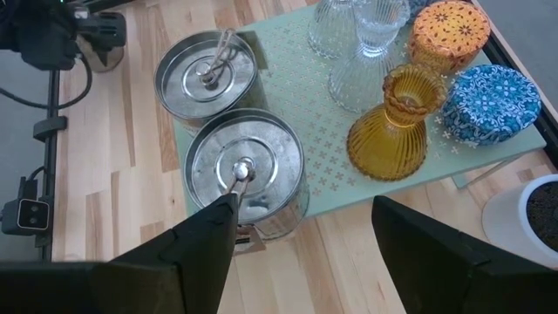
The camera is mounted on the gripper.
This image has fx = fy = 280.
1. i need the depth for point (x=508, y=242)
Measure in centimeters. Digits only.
31.5
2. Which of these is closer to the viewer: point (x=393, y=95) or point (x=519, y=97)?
point (x=393, y=95)
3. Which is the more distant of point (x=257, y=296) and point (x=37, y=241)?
point (x=37, y=241)
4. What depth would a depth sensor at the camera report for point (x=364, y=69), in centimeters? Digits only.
24.4
